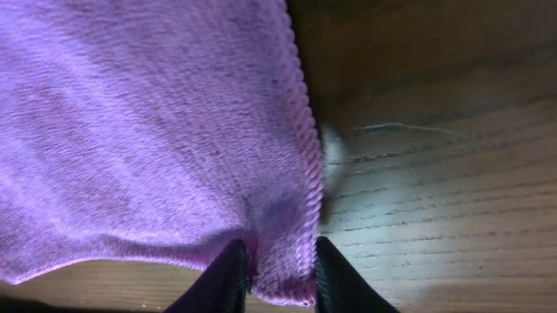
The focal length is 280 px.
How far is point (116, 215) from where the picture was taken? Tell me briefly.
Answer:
About 11.1 centimeters from the camera.
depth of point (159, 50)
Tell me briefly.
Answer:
The camera is 6.6 centimeters from point (159, 50).
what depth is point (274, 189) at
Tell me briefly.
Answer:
Approximately 8.5 centimeters.
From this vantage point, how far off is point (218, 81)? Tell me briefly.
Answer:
It's about 6.8 centimeters away.
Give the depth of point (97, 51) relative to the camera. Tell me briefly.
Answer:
6.9 centimeters, roughly.
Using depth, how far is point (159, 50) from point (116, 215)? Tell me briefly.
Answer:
Close to 7.5 centimeters.
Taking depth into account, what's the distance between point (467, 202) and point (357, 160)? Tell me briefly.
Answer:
The distance is about 3.3 centimeters.
